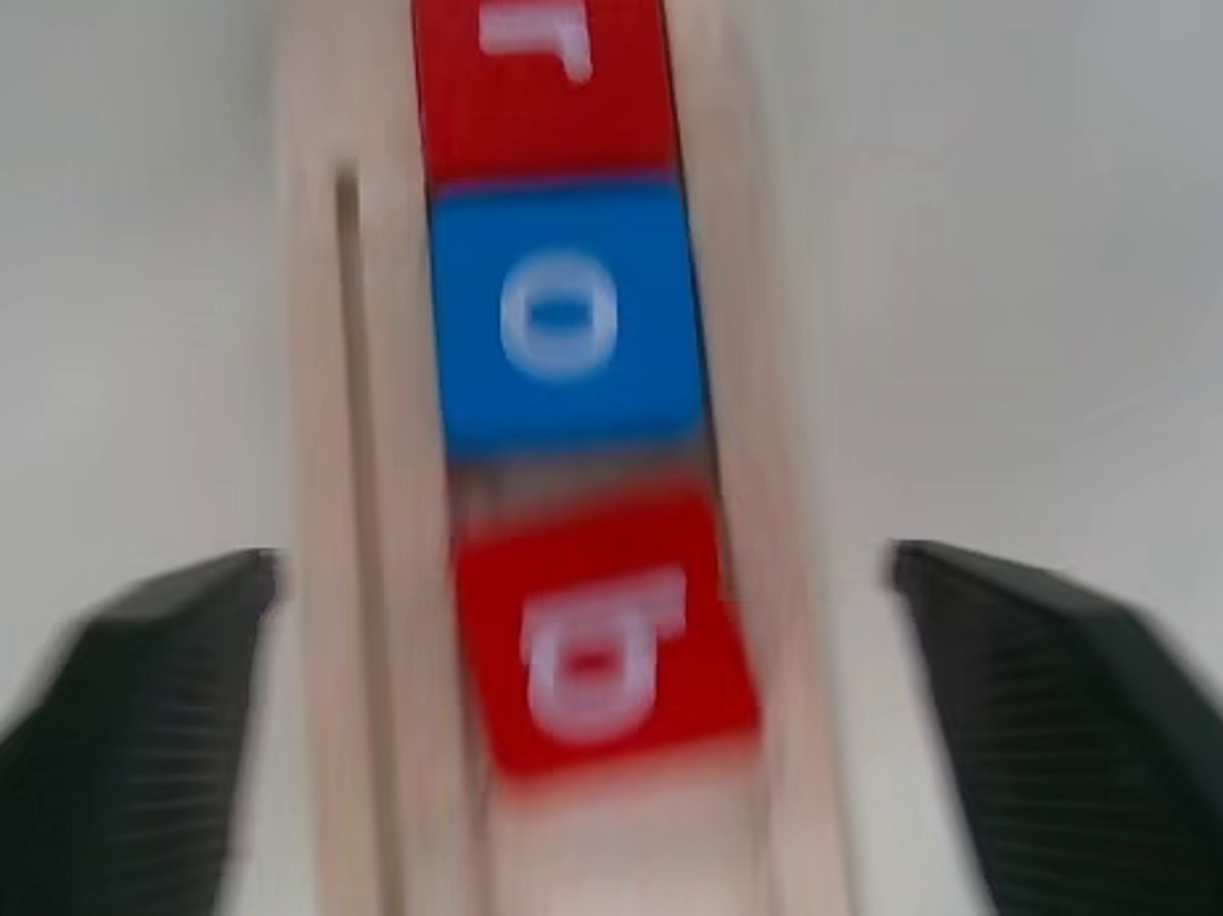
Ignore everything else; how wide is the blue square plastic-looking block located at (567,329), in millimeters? roughly 29 millimeters
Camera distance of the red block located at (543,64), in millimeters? roughly 121 millimeters
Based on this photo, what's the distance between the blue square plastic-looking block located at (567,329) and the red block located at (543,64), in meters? roughly 0.032 meters
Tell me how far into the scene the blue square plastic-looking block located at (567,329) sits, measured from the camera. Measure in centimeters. roughly 11.5 centimeters
